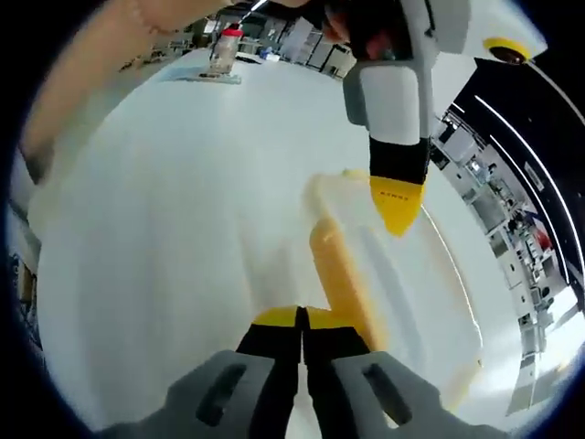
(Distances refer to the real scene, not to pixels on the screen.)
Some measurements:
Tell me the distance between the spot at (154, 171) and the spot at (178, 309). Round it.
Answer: 15 cm
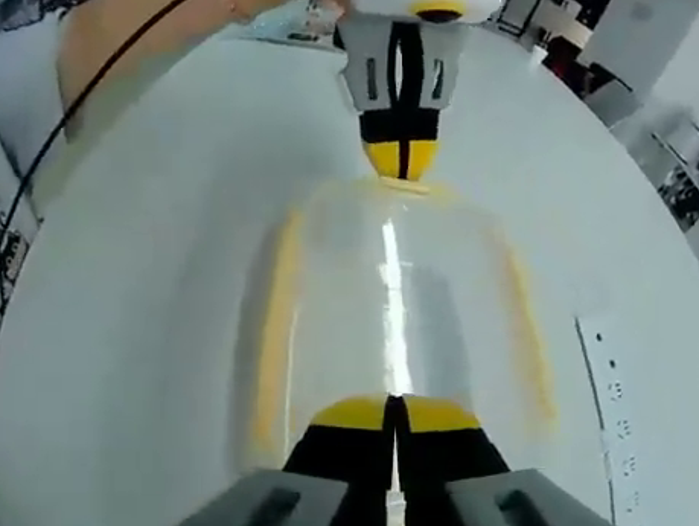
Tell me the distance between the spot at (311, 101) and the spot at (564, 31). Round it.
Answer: 701 cm
